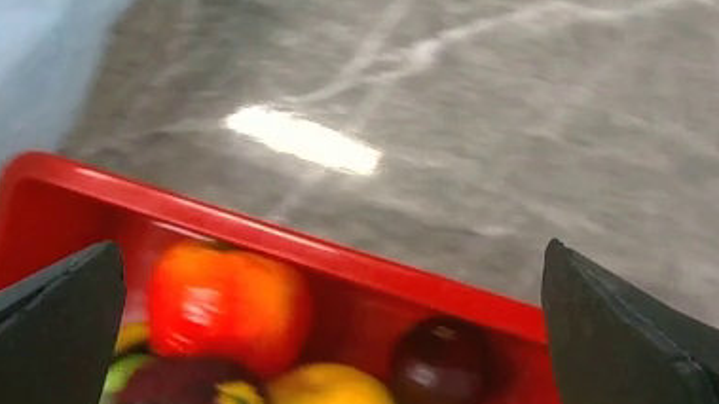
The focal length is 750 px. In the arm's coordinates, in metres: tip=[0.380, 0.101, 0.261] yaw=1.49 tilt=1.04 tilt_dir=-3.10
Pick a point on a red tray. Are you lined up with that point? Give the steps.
Red tray: pixel (361, 281)
Going straight down, the gripper lands at: (427, 274)
Error right in the image ≈ -0.028 m
Error up in the image ≈ -0.003 m
Image right, in the arm's axes = (cos(yaw), sin(yaw)) = (cos(1.49), sin(1.49)) = (0.081, 0.997)
Image up, in the arm's axes = (-sin(yaw), cos(yaw)) = (-0.997, 0.081)
Move = error right * image right + error up * image up = -0.028 * (0.081, 0.997) + (-0.003) * (-0.997, 0.081) = (0.001, -0.028) m
Goal = tip + move = (0.380, 0.101) + (0.001, -0.028) = (0.381, 0.073) m
Distance to move = sqrt(0.001^2 + (-0.028)^2) = 0.028 m
Lined up (within 0.02 m)? 0.028 >= 0.02, so no
